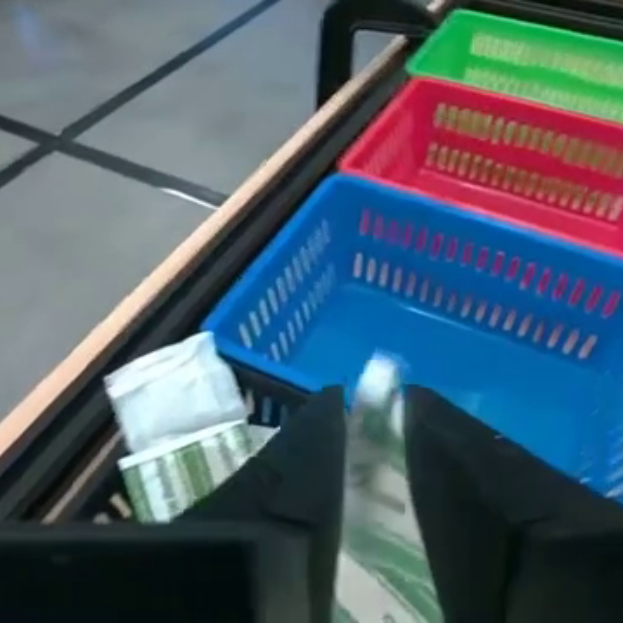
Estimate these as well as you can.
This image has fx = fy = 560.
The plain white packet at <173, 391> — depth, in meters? Its depth is about 0.173 m.
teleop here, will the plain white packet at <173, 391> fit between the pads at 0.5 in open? No
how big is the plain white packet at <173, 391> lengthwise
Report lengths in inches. About 1.5 in, I think.
